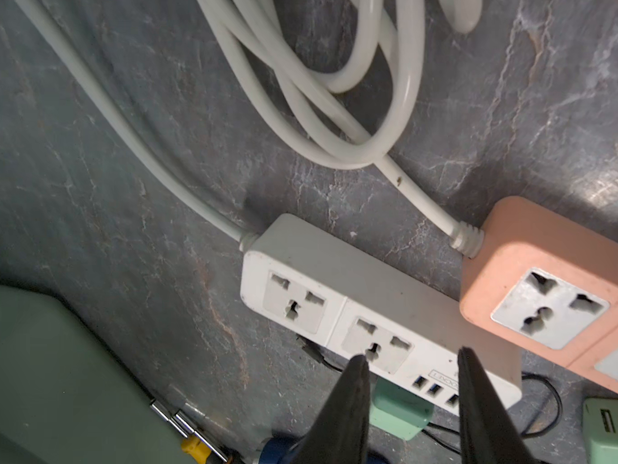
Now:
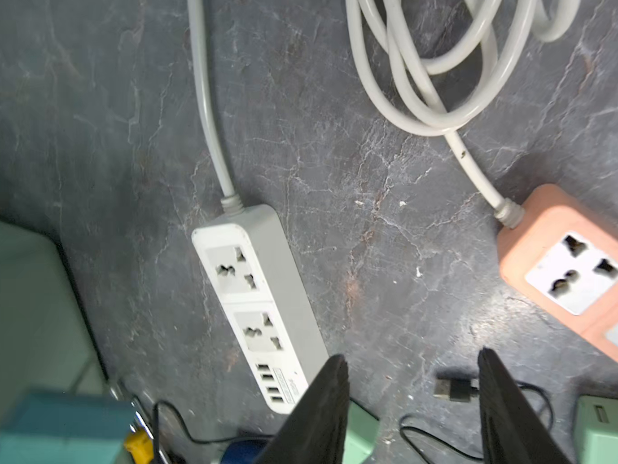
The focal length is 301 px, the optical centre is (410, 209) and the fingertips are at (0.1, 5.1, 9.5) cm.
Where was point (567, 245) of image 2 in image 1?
[533, 282]
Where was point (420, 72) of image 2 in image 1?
[321, 95]
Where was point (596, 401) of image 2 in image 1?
[603, 404]
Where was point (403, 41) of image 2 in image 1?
[288, 64]
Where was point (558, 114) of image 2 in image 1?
[508, 112]
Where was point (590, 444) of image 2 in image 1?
[596, 454]
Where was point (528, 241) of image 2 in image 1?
[486, 280]
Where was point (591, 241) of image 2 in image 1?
[561, 277]
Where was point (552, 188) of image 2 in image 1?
[515, 203]
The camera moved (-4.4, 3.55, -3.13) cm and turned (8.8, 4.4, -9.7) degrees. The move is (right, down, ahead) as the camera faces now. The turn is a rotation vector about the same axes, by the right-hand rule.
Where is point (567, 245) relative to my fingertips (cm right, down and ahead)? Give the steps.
In image 1: (533, 282)
Lens distortion: small
With the camera's turn undone = (533, 282) rotated by (-8.8, -4.4, 9.7) degrees = (495, 349)
Parallax in y = 349 - 245 = 104 px
Pixels from centre = 349 - 209 = 140 px
Depth = (focal length · move down - pixels from centre · move ahead) / parallax = (301 · 3.55 - 140 · (-3.13)) / 104 = (1068.55 - (-438.2)) / 104 = 1506.75 / 104 = 14.5 cm
Right of the camera = (x - centre x) · depth / focal length = (567 - 410) · 14.5 / 301 = 7.6 cm
Down from the camera = (y - centre y) · depth / focal length = (245 - 209) · 14.5 / 301 = 1.7 cm
Offset = (right, down, depth) - fingertips = (7.6, 1.7, 14.5) - (0.1, 5.1, 9.5) = (7.5, -3.4, 5.0) cm
Would the fingertips close on that exact spot? no
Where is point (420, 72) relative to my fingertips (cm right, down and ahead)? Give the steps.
In image 1: (321, 95)
Lens distortion: small
With the camera's turn undone = (321, 95) rotated by (-8.8, -4.4, 9.7) degrees = (317, 129)
Parallax in x = 317 - 420 = -103 px
Pixels from centre = 317 - 410 = -93 px
Depth = (focal length · move right - pixels from centre · move ahead) / parallax = (301 · (-4.4) - (-93) · (-3.13)) / (-103) = (-1324.4 - 291.09) / (-103) = -1615.49 / (-103) = 15.7 cm
Right of the camera ≈ 0.5 cm
Down from the camera ≈ -6.6 cm
Offset = (right, down, depth) - fingertips = (0.5, -6.6, 15.7) - (0.1, 5.1, 9.5) = (0.4, -11.7, 6.2) cm
Would the fingertips close on that exact spot? no
